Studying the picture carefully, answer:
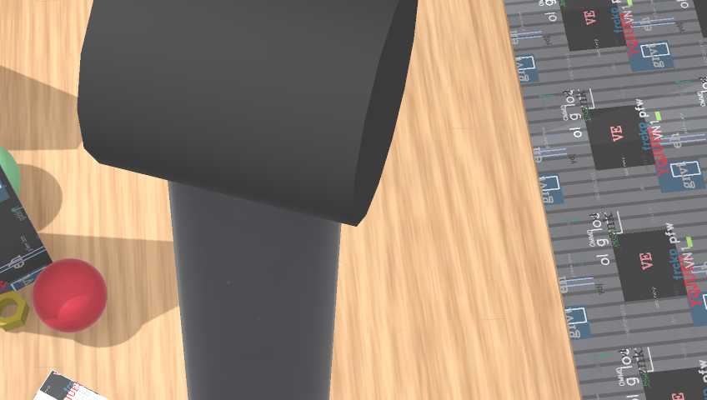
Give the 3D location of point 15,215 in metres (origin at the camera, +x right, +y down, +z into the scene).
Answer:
(-0.243, 0.011, 0.937)

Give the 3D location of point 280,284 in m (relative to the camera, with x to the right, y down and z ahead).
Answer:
(-0.031, 0.035, 0.546)

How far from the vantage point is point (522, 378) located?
99.0 cm

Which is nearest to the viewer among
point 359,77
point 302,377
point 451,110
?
point 359,77

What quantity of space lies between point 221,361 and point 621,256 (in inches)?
55.69

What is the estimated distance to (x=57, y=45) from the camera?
3.710ft

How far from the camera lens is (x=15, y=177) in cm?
102.7

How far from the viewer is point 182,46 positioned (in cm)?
45.5

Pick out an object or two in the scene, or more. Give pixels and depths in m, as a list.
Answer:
- ball (69, 295): 0.967 m

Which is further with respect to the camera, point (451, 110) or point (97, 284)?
point (451, 110)

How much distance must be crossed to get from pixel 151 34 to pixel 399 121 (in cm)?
64.6

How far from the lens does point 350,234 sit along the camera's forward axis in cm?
104.6

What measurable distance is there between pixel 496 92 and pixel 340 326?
0.813 ft

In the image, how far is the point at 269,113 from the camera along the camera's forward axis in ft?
1.49

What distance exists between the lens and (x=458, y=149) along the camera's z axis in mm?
1079

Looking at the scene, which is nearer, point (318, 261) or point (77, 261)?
point (318, 261)

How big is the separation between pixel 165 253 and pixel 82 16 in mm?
245

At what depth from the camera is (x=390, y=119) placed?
0.52m
